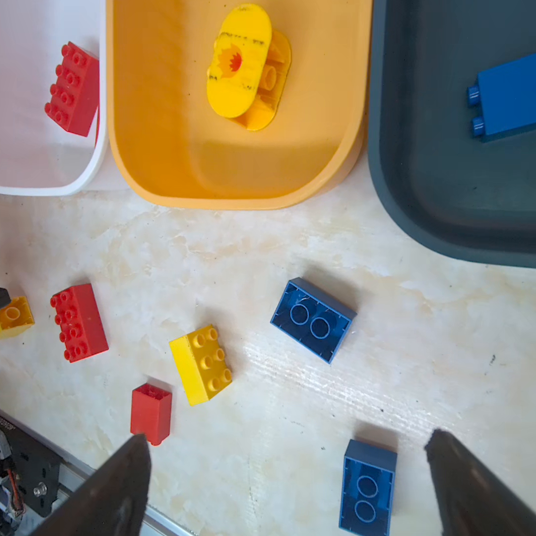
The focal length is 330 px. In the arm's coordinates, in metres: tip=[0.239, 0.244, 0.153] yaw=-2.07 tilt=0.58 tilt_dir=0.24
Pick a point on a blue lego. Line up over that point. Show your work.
Blue lego: at (368, 461)
Where the gripper would land: (369, 332)
Offset right in the picture ≈ 0.003 m
Offset up in the picture ≈ -0.072 m
Picture right, in the arm's axes = (cos(yaw), sin(yaw)) = (cos(-2.07), sin(-2.07)) = (-0.479, -0.878)
Picture up, in the arm's axes = (-sin(yaw), cos(yaw)) = (0.878, -0.479)
Move = offset right × picture right + offset up × picture up = 0.003 × (-0.479, -0.878) + (-0.072) × (0.878, -0.479) = (-0.065, 0.032) m
New position = tip + move = (0.239, 0.244) + (-0.065, 0.032) = (0.174, 0.276) m
Distance to move = √((-0.065)² + 0.032²) = 0.072 m
Lined up before moving (within 0.02 m)? 0.072 ≥ 0.02, so no
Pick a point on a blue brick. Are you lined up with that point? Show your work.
Blue brick: at (312, 316)
Where the gripper would land: (369, 332)
Offset right in the picture ≈ -0.034 m
Offset up in the picture ≈ 0.012 m
Picture right, in the arm's axes = (cos(yaw), sin(yaw)) = (cos(-2.07), sin(-2.07)) = (-0.479, -0.878)
Picture up, in the arm's axes = (-sin(yaw), cos(yaw)) = (0.878, -0.479)
Move = offset right × picture right + offset up × picture up = -0.034 × (-0.479, -0.878) + 0.012 × (0.878, -0.479) = (0.027, 0.024) m
New position = tip + move = (0.239, 0.244) + (0.027, 0.024) = (0.266, 0.268) m
Distance to move = √(0.027² + 0.024²) = 0.036 m
Lined up (within 0.02 m)? 0.036 ≥ 0.02, so no
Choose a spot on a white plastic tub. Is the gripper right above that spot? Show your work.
White plastic tub: at (20, 18)
Where the gripper would land: (369, 332)
Offset right in the picture ≈ -0.305 m
Offset up in the picture ≈ 0.246 m
Picture right, in the arm's axes = (cos(yaw), sin(yaw)) = (cos(-2.07), sin(-2.07)) = (-0.479, -0.878)
Picture up, in the arm's axes = (-sin(yaw), cos(yaw)) = (0.878, -0.479)
Move = offset right × picture right + offset up × picture up = -0.305 × (-0.479, -0.878) + 0.246 × (0.878, -0.479) = (0.362, 0.150) m
New position = tip + move = (0.239, 0.244) + (0.362, 0.150) = (0.601, 0.394) m
Distance to move = √(0.362² + 0.150²) = 0.392 m
Lined up (within 0.02 m)? 0.392 ≥ 0.02, so no
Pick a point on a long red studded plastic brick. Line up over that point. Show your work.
Long red studded plastic brick: at (82, 336)
Where the gripper would land: (369, 332)
Offset right in the picture ≈ -0.260 m
Offset up in the picture ≈ -0.023 m
Picture right, in the arm's axes = (cos(yaw), sin(yaw)) = (cos(-2.07), sin(-2.07)) = (-0.479, -0.878)
Picture up, in the arm's axes = (-sin(yaw), cos(yaw)) = (0.878, -0.479)
Move = offset right × picture right + offset up × picture up = -0.260 × (-0.479, -0.878) + (-0.023) × (0.878, -0.479) = (0.104, 0.239) m
New position = tip + move = (0.239, 0.244) + (0.104, 0.239) = (0.343, 0.483) m
Distance to move = √(0.104² + 0.239²) = 0.261 m
Lined up before moving (within 0.02 m)? 0.261 ≥ 0.02, so no
